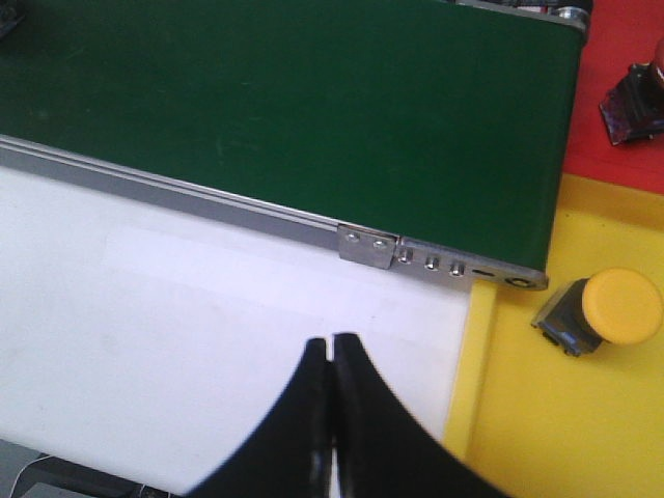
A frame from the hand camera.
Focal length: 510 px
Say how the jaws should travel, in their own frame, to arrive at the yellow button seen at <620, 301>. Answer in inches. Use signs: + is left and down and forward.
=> [-5.5, 1.9, 5.1]
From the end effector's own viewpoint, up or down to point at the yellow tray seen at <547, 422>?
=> down
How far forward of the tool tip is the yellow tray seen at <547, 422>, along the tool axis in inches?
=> 6.0
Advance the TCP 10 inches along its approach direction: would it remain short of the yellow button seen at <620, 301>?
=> no
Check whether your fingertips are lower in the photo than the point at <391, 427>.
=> no
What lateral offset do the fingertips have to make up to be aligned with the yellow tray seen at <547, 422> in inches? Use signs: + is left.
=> -5.0
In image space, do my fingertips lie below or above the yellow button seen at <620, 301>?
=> below
